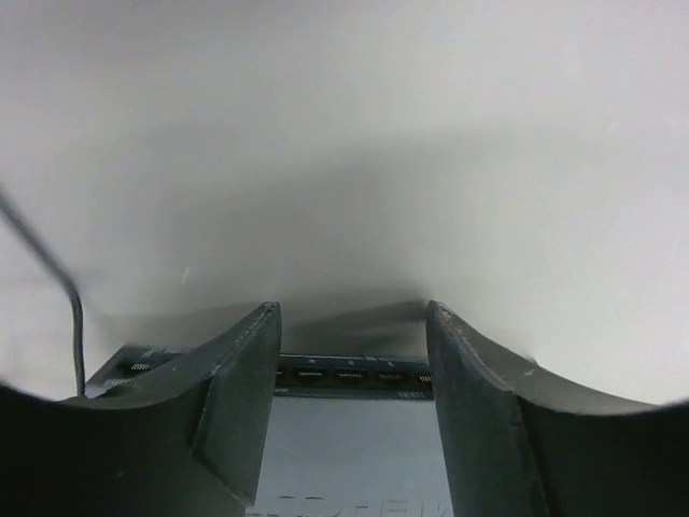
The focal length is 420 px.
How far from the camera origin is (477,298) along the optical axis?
5.94 inches

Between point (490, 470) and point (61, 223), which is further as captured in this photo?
point (61, 223)

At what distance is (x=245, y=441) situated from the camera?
10.4 centimetres

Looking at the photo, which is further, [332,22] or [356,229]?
[356,229]

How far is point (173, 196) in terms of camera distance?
0.140 m

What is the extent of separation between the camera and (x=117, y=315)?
15.5 centimetres

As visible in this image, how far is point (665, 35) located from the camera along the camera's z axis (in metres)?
0.122

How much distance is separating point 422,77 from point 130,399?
0.371 ft

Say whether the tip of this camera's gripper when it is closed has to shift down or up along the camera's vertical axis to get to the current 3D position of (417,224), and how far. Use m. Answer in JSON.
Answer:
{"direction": "up", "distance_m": 0.031}

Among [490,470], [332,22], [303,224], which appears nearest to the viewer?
[490,470]

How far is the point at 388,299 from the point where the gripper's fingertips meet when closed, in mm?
14

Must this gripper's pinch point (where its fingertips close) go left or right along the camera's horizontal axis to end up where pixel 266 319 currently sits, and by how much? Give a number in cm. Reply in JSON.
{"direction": "left", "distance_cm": 2.6}

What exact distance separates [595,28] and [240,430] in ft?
0.483

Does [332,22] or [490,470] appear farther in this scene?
[332,22]

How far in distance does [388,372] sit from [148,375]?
3.57 inches

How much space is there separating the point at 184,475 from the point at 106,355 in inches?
4.51

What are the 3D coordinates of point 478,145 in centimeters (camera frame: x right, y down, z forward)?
(4.1, -3.6, 13.3)

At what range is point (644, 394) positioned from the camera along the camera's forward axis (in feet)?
0.540

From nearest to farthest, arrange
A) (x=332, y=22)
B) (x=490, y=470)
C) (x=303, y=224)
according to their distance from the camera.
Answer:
1. (x=490, y=470)
2. (x=332, y=22)
3. (x=303, y=224)

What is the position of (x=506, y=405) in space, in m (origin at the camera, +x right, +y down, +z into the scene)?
(0.026, 0.025, 0.071)

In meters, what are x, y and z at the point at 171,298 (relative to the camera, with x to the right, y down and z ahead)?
(-0.065, 0.014, 0.152)

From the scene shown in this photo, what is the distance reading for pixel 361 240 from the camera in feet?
0.472

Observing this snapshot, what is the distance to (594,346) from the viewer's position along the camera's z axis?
157 millimetres

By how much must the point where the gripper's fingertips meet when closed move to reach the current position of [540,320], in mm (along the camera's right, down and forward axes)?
(69, 3, 4)

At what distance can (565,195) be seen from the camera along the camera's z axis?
0.138 meters

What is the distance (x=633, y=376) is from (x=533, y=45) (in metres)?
0.128

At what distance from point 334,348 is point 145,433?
106mm
